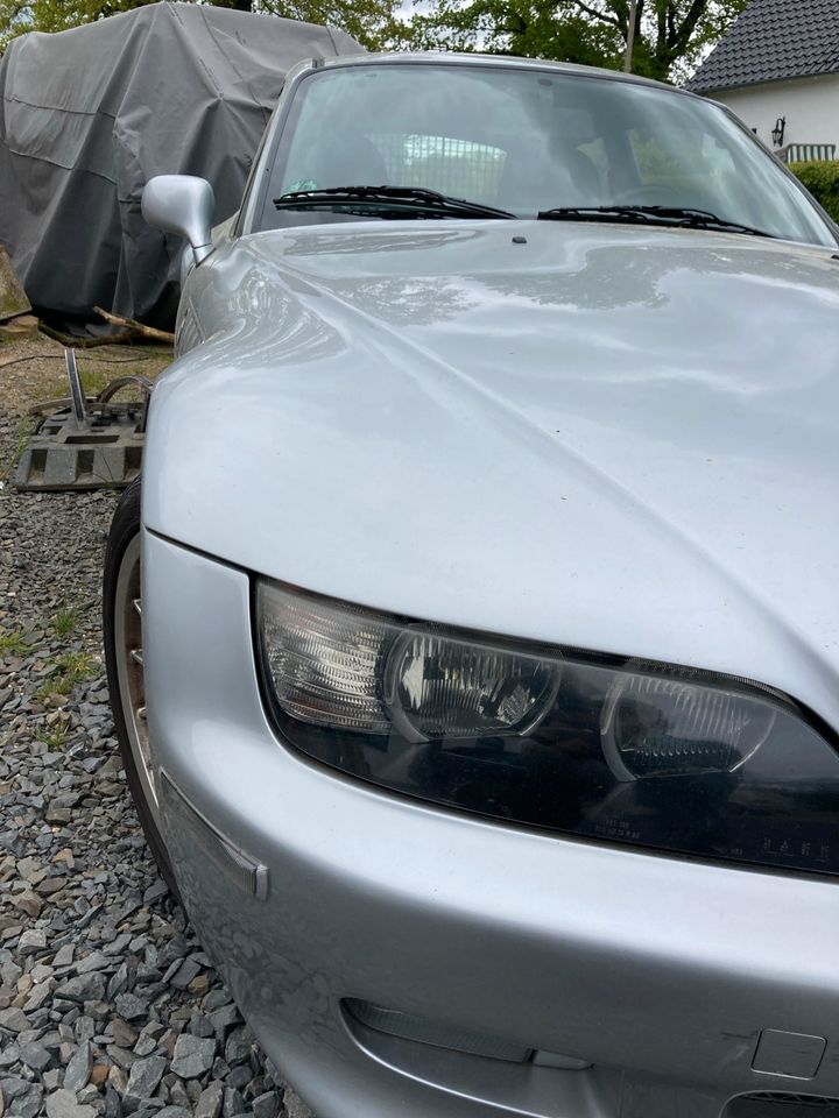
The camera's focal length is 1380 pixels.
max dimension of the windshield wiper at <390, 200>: 0.53 metres.
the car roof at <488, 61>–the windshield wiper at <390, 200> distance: 0.66 metres.
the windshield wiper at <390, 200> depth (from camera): 3.07 metres.
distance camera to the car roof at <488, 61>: 3.48 metres.
